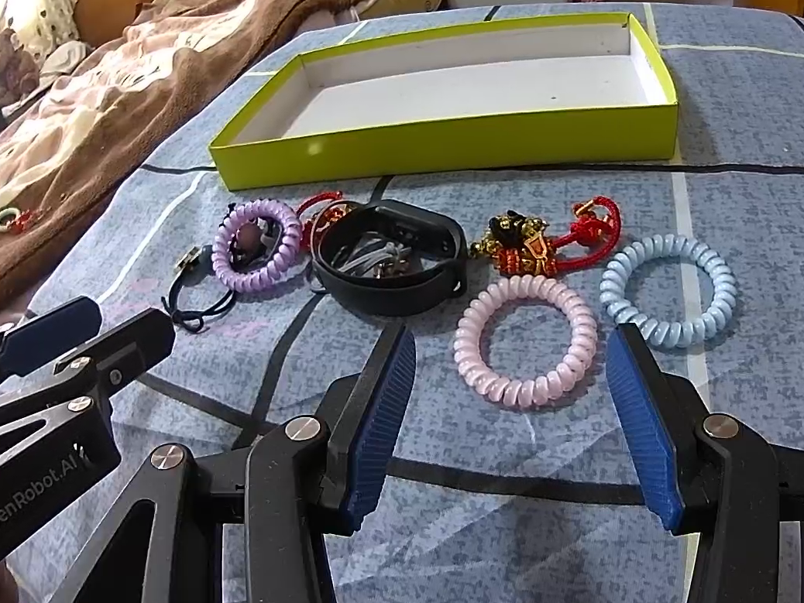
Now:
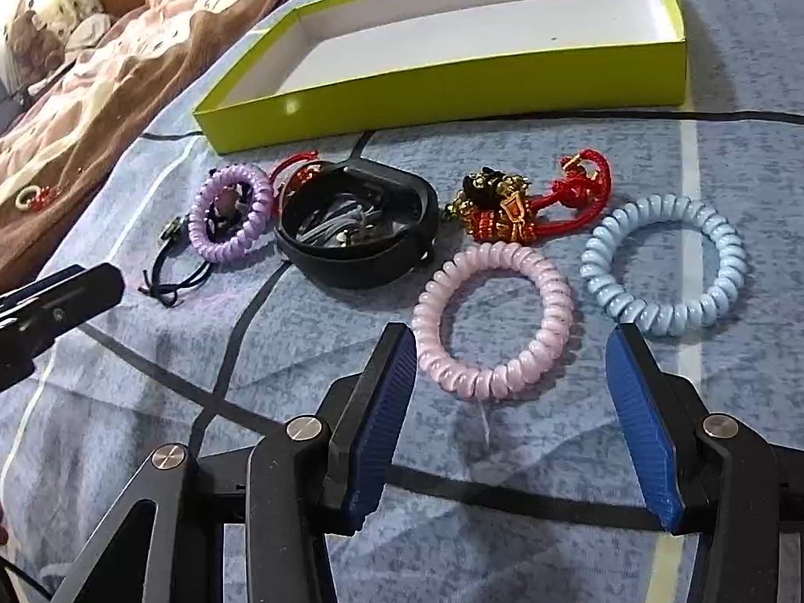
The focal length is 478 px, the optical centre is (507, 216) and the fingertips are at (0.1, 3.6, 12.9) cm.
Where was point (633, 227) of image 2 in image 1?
[640, 261]
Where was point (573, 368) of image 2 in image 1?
[601, 377]
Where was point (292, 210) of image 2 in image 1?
[326, 245]
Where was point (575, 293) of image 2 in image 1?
[596, 316]
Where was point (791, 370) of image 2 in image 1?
[780, 371]
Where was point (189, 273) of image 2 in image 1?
[212, 302]
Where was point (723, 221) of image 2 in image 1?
[715, 255]
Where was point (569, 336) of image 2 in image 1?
[596, 351]
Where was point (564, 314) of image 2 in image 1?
[591, 332]
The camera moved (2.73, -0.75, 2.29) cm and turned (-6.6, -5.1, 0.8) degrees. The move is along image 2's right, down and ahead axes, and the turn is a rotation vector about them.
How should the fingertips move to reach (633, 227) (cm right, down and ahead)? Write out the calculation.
Match in image 1: (640, 261)
Lens distortion: small
Corrected for the turn = (640, 261) rotated by (6.6, 5.1, -0.8) degrees = (687, 204)
Parallax in x = 687 − 633 = 54 px
Pixels from centre = 687 − 507 = 180 px
Depth = (focal length × move right − pixels from centre × move ahead) / parallax = (478 × 2.73 − 180 × 2.29) / 54 = (1304.94 − 412.2) / 54 = 892.74 / 54 = 16.5 cm
Right of the camera = (x − centre x) × depth / focal length = (633 − 507) × 16.5 / 478 = 4.3 cm
Down from the camera = (y − centre y) × depth / focal length = (227 − 216) × 16.5 / 478 = 0.4 cm
From the fingertips = (right, down, depth) − fingertips = (4.3, 0.4, 16.5) − (0.1, 3.6, 12.9) = (4.2, -3.2, 3.6) cm
If I closed now, would that point be between the fingertips? no
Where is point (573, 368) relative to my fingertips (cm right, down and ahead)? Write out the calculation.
Match in image 1: (601, 377)
Lens distortion: small
Corrected for the turn = (601, 377) rotated by (6.6, 5.1, -0.8) degrees = (644, 319)
Parallax in x = 644 − 573 = 71 px
Pixels from centre = 644 − 507 = 137 px
Depth = (focal length × move right − pixels from centre × move ahead) / parallax = (478 × 2.73 − 137 × 2.29) / 71 = (1304.94 − 313.73) / 71 = 991.21 / 71 = 14.0 cm
Right of the camera ≈ 2.0 cm
Down from the camera ≈ 4.6 cm
From the fingertips = (right, down, depth) − fingertips = (2.0, 4.6, 14.0) − (0.1, 3.6, 12.9) = (1.9, 1.0, 1.1) cm
If I closed now, would that point be between the fingertips? maybe
